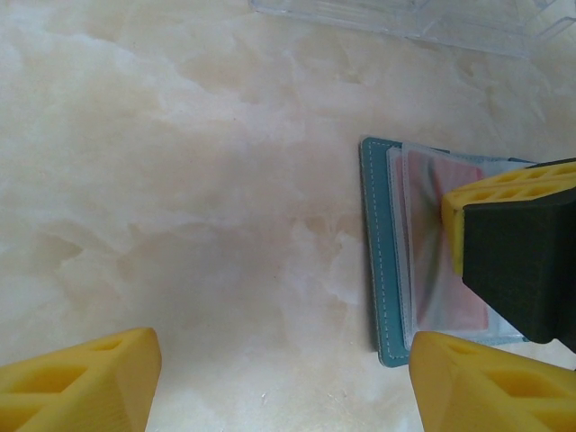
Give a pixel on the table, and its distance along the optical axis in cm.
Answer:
(180, 180), 13.4 cm

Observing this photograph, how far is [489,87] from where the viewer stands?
0.217 metres

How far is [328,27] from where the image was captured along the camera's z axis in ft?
0.564

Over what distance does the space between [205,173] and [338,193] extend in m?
0.061

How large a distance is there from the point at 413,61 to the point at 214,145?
0.125 meters

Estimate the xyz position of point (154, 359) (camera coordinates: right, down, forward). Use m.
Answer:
(-0.033, 0.036, 0.091)

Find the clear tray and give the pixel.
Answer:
(405, 13)

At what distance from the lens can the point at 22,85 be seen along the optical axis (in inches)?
4.59

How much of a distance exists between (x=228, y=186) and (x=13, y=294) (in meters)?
0.079

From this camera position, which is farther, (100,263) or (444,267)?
(444,267)

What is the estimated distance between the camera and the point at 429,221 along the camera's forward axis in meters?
0.173

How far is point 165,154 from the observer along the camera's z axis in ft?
0.436

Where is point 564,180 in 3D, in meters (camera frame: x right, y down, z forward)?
(0.102, -0.014, 0.126)

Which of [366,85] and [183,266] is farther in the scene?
[366,85]

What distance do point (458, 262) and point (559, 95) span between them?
0.186 m

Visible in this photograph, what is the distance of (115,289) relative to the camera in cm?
12.0

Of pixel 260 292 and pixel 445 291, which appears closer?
pixel 260 292

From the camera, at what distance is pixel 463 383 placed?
6.8 cm

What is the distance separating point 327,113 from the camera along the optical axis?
165 mm
